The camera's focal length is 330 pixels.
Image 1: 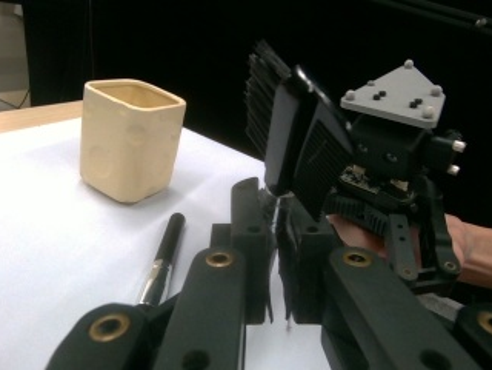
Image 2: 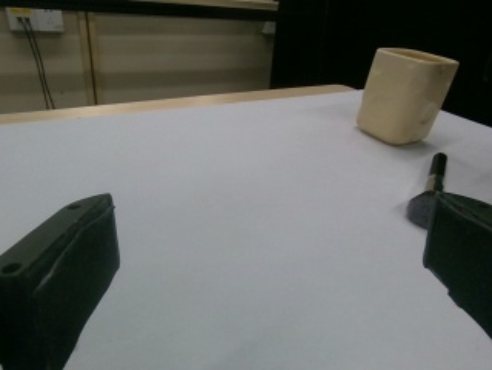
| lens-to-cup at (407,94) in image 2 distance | 40 centimeters |
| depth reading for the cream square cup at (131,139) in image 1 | 31 centimeters |
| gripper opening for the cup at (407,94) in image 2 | 10 centimeters |
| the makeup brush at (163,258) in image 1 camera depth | 28 centimeters |
